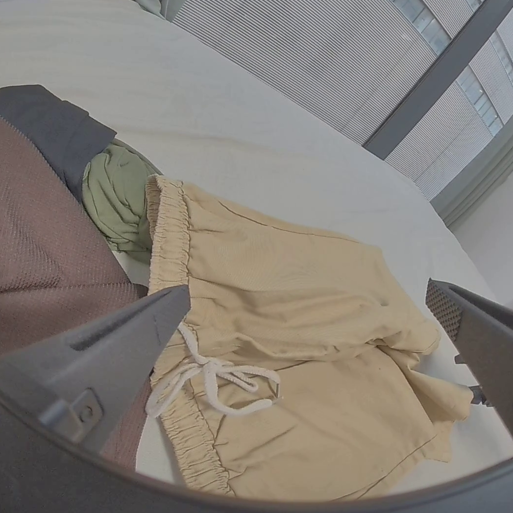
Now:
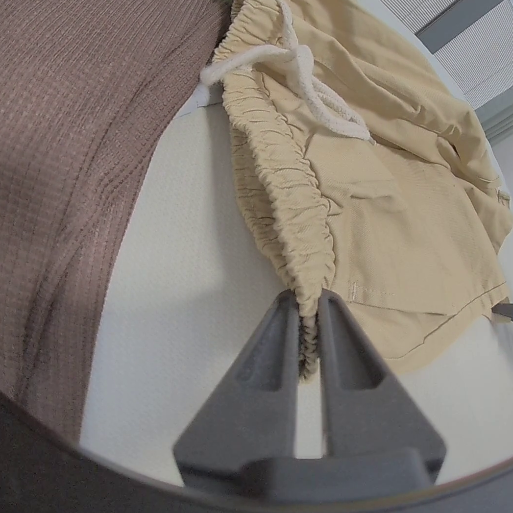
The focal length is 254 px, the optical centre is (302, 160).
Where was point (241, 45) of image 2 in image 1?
[170, 365]
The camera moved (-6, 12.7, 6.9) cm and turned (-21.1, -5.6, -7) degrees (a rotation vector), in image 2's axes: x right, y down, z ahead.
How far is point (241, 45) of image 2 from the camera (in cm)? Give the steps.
In image 1: (170, 365)
Lens distortion: too large to triangulate
Depth by eye ≈ 11.3 cm
